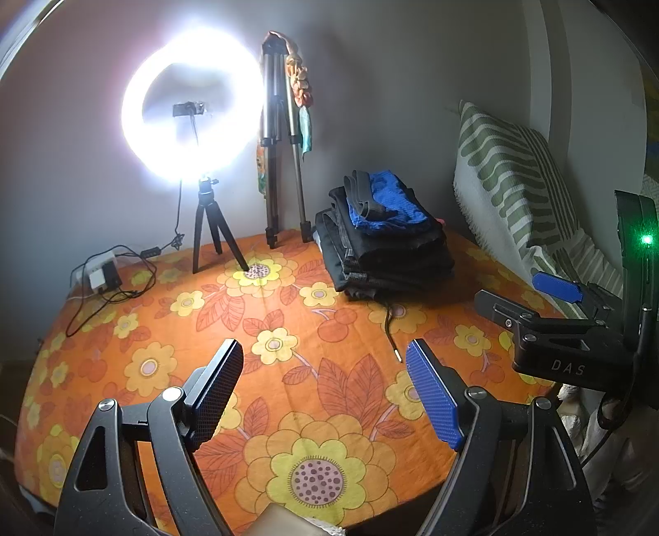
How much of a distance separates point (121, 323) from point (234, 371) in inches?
17.82

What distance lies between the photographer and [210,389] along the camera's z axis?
0.078 metres

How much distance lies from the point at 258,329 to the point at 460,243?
0.565 m

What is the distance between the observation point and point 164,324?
378 mm

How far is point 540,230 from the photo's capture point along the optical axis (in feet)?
1.651

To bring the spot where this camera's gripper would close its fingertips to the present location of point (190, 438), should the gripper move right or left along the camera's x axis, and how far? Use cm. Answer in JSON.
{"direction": "left", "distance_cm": 4.1}

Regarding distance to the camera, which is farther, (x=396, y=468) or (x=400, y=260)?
(x=400, y=260)

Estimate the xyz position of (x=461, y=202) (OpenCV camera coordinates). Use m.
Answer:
(0.415, -0.221, 0.673)

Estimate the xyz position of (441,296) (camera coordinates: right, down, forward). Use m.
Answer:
(0.218, 0.041, 0.440)

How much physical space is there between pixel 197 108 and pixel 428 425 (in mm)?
655

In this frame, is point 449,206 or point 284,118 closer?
point 284,118

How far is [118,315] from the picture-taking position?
1.282 ft

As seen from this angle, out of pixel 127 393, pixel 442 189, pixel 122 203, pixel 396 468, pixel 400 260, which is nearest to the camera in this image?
pixel 396 468

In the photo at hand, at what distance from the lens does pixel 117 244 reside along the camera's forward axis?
1.635ft

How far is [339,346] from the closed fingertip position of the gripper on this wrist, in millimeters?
231

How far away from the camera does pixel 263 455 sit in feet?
0.716

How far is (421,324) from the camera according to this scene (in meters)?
0.383

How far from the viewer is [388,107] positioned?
561 millimetres

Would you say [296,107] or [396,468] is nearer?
[396,468]

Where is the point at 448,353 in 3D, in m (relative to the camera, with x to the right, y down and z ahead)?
(0.182, 0.116, 0.329)

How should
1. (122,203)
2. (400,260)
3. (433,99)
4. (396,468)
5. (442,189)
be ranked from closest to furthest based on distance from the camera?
(396,468) < (400,260) < (122,203) < (433,99) < (442,189)

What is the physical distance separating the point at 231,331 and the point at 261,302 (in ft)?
0.266

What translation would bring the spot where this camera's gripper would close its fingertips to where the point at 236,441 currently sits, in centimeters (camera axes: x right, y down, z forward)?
(-10.0, 15.3, 9.9)

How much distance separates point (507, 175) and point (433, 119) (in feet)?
0.897

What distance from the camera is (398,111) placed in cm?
57.3

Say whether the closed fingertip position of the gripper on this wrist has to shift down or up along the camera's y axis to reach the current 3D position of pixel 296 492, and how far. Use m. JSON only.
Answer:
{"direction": "down", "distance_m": 0.183}

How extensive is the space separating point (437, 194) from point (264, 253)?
1.937ft
